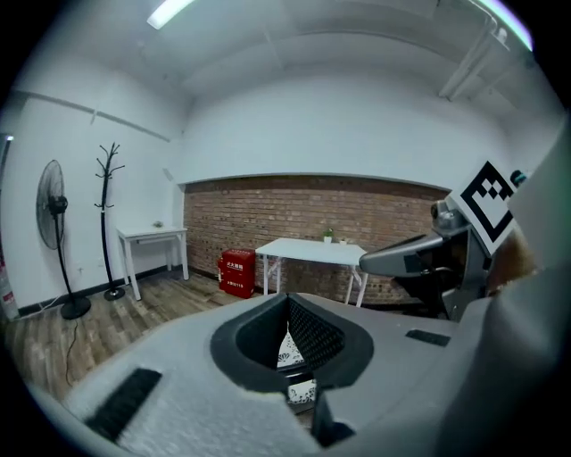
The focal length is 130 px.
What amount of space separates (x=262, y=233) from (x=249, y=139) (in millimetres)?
1126

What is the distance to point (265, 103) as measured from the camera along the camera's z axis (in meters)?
1.30

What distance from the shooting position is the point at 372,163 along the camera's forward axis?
3.499ft

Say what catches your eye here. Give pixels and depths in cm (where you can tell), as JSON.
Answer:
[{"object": "red box", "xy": [236, 272], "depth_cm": 146.1}, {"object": "standing fan", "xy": [53, 209]}, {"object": "small white table", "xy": [152, 234]}, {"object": "coat rack", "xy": [109, 170]}, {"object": "patterned seat", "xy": [285, 352]}]

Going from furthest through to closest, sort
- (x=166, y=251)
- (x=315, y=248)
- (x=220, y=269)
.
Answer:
(x=166, y=251) → (x=220, y=269) → (x=315, y=248)

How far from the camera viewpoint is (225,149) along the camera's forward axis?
4.858 ft

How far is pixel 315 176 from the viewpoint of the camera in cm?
136.2

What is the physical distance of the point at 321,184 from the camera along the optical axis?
4.432ft

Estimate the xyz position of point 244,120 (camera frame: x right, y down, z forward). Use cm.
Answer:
(-51.8, -134.8, 138.8)

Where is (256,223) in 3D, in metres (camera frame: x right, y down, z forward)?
(-0.343, -0.052, 1.578)

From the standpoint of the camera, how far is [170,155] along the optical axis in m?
1.61

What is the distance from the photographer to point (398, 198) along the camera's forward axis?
1.14 m

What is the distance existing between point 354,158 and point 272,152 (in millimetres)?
834

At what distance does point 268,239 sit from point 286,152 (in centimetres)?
98.0

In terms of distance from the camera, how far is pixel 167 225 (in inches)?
66.96

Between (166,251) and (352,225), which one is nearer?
(352,225)

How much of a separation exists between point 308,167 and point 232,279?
1.51 meters

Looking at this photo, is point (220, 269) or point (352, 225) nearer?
point (352, 225)
